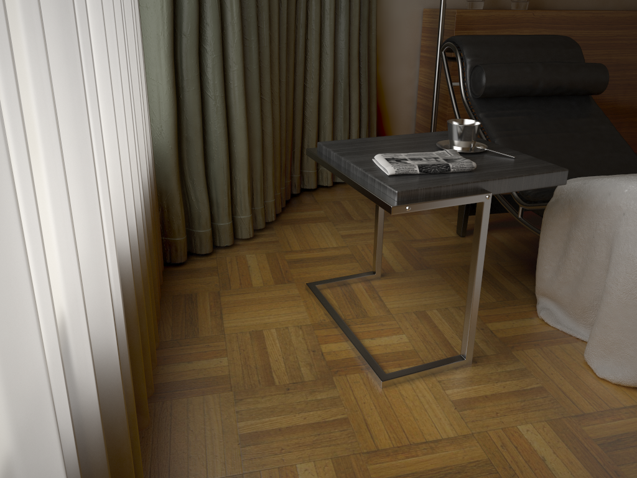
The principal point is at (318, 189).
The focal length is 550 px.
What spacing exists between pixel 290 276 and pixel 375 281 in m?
0.30

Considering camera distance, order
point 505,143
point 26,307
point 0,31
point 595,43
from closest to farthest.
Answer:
point 26,307 → point 0,31 → point 505,143 → point 595,43

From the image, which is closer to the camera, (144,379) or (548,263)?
(144,379)

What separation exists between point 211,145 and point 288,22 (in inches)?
28.0

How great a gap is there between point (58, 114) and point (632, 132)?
340cm

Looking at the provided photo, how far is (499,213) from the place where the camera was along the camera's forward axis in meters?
2.32

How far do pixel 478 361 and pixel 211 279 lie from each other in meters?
0.93

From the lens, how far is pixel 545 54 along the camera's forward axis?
2.31 m

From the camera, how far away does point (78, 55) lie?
64 centimetres

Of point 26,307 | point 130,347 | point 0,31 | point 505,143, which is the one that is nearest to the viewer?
point 26,307

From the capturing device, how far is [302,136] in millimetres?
2734

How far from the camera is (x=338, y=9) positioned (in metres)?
2.67

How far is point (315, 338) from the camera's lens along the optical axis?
5.24ft

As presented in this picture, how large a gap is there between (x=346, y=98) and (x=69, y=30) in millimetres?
2243

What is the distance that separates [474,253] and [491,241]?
94 cm

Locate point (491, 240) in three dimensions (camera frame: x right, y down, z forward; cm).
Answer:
(72, 21, 228)

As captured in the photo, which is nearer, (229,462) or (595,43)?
(229,462)

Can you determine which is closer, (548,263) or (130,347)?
(130,347)

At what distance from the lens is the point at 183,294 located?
6.02 ft

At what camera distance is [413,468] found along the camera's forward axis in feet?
3.79

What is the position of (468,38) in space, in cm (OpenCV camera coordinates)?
(63, -63, 230)

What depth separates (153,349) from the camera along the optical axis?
1.38 m

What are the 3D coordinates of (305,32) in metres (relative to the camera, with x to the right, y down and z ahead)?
(-0.06, -0.73, 2.56)
